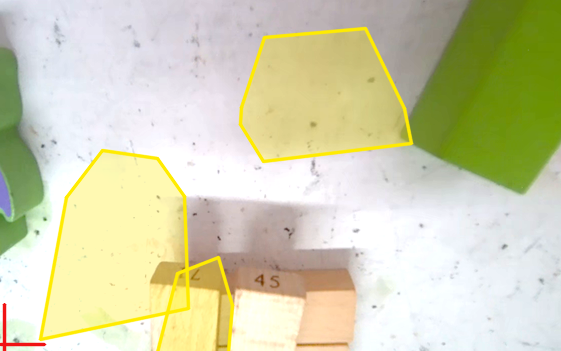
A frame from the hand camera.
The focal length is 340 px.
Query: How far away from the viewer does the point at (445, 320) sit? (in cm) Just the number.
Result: 15.4
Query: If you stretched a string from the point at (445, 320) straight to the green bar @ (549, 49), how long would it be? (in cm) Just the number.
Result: 10.5
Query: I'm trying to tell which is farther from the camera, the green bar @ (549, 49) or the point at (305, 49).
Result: point at (305, 49)
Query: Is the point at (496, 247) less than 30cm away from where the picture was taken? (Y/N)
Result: Y
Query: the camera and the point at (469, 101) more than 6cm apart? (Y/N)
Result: Y
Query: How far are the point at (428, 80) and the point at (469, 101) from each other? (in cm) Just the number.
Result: 2.7
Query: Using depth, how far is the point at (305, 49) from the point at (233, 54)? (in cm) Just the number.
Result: 2.4
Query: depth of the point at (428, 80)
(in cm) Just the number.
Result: 12.5
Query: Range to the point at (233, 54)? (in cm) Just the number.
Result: 11.9
